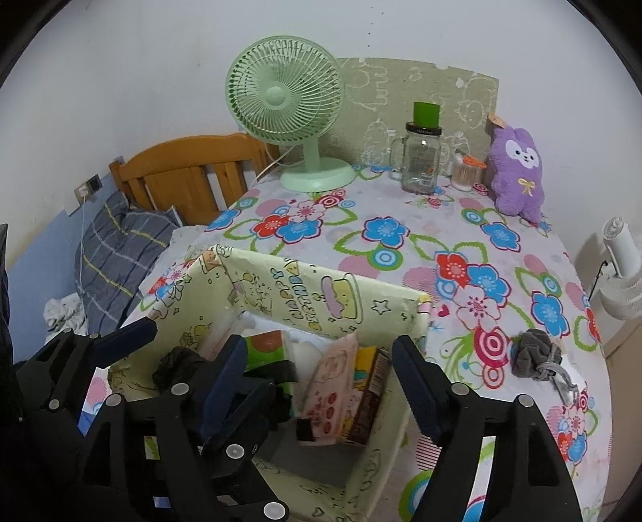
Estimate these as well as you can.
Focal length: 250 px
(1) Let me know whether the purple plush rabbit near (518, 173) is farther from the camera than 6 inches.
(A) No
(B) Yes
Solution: (B) Yes
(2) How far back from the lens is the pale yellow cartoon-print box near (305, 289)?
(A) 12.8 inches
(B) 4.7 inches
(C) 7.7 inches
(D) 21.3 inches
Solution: (C) 7.7 inches
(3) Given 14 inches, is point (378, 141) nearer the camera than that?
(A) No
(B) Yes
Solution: (A) No
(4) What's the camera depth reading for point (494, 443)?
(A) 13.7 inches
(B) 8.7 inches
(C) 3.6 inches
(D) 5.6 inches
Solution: (D) 5.6 inches
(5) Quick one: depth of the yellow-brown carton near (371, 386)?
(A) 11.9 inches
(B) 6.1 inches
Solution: (B) 6.1 inches
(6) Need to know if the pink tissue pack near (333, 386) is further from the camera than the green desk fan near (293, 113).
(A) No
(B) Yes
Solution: (A) No
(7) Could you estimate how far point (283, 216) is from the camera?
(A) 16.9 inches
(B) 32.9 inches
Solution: (A) 16.9 inches
